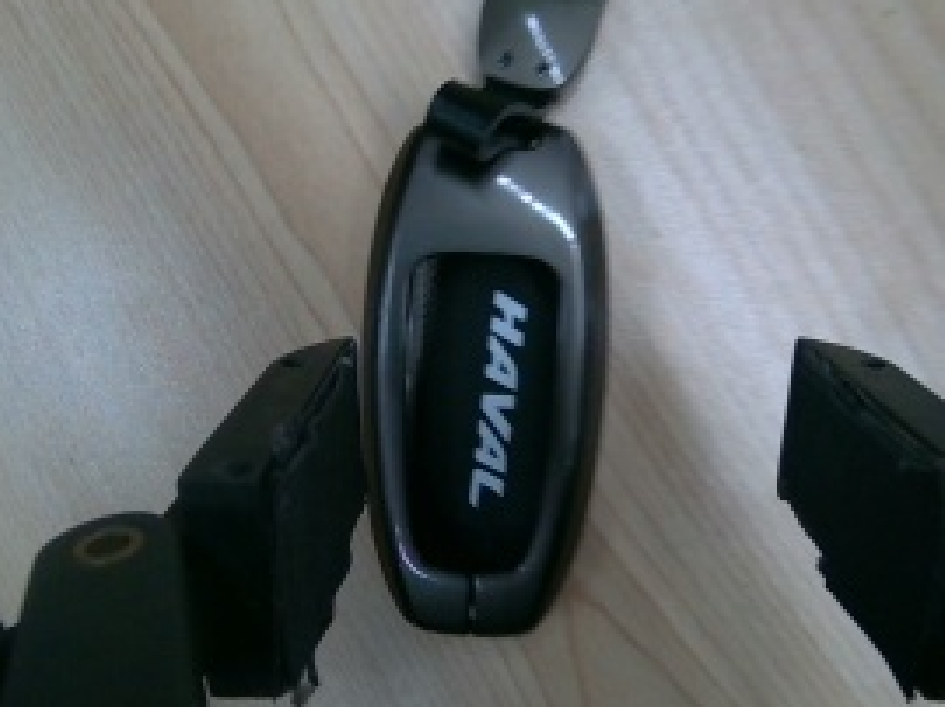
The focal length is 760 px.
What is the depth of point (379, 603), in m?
0.15
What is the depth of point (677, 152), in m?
0.14
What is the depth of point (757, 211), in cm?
14.2
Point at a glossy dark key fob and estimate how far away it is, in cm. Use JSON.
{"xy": [481, 358], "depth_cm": 12.7}
